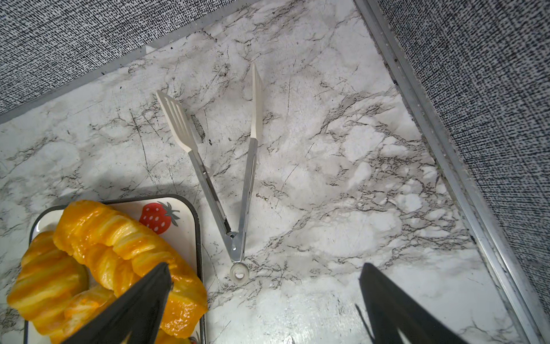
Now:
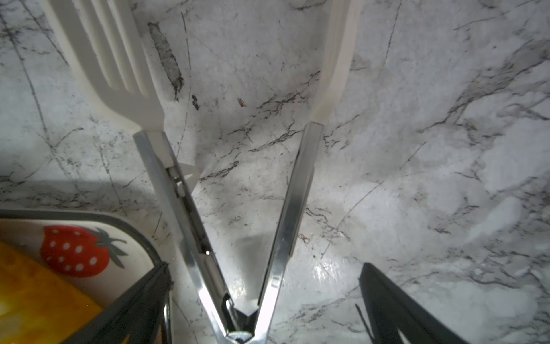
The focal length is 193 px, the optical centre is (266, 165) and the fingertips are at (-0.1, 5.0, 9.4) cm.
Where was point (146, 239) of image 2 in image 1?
[190, 204]
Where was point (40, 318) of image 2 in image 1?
[148, 235]
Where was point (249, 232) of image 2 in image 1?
[238, 199]
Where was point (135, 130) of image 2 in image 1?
[189, 150]
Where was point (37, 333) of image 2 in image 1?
[147, 238]
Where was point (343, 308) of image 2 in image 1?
[292, 236]
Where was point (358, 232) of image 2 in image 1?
[291, 191]
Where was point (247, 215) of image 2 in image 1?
[236, 190]
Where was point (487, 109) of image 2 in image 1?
[337, 124]
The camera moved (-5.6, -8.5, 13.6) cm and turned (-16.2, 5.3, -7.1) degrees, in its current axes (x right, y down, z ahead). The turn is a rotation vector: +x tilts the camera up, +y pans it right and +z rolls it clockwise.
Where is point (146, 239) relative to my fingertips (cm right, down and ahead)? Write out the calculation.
Same point in image 1: (190, 204)
Lens distortion: small
With the camera's turn undone = (190, 204) rotated by (16.2, -5.3, 7.1) degrees = (168, 138)
Disparity in y = 138 - 239 = -101 px
Pixels from centre = 138 - 165 = -27 px
Depth = (focal length · move down - pixels from centre · move ahead) / disparity = (193 · (-8.5) - (-27) · 13.6) / (-101) = (-1640.5 - (-367.2)) / (-101) = -1273.3 / (-101) = 12.6 cm
Right of the camera ≈ -7.9 cm
Down from the camera ≈ 4.6 cm
Offset = (right, down, depth) - fingertips = (-7.9, 4.6, 12.6) - (-0.1, 5.0, 9.4) = (-7.8, -0.4, 3.2) cm
Between the fingers? no
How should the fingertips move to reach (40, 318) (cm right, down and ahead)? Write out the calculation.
Same point in image 1: (148, 235)
Lens distortion: small
With the camera's turn undone = (148, 235) rotated by (16.2, -5.3, 7.1) degrees = (124, 164)
Disparity in y = 164 - 318 = -154 px
Pixels from centre = 164 - 165 = -1 px
Depth = (focal length · move down - pixels from centre · move ahead) / disparity = (193 · (-8.5) - (-1) · 13.6) / (-154) = (-1640.5 - (-13.6)) / (-154) = -1626.9 / (-154) = 10.6 cm
Right of the camera ≈ -12.5 cm
Down from the camera ≈ 7.9 cm
Offset = (right, down, depth) - fingertips = (-12.5, 7.9, 10.6) - (-0.1, 5.0, 9.4) = (-12.4, 2.9, 1.2) cm
Between the fingers? no
